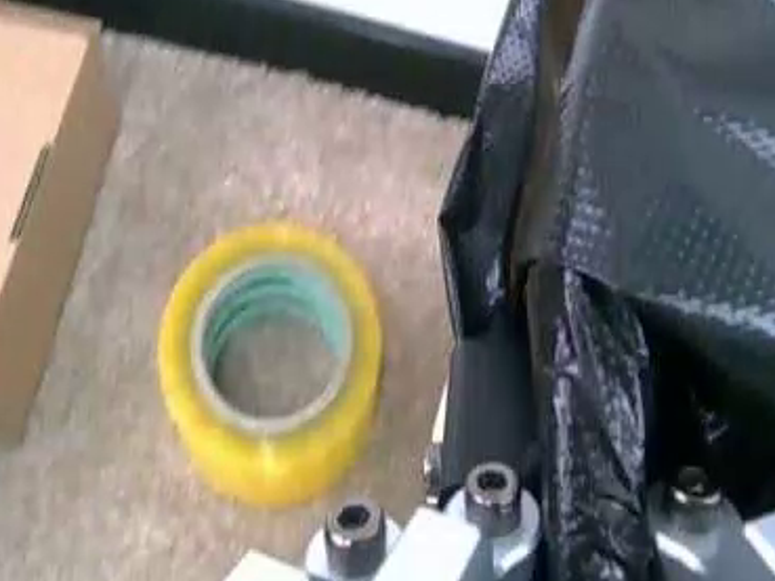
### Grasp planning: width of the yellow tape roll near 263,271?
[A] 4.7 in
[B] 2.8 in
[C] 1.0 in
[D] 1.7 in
[A]

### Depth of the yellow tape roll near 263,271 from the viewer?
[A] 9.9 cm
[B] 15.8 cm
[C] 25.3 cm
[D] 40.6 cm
[D]

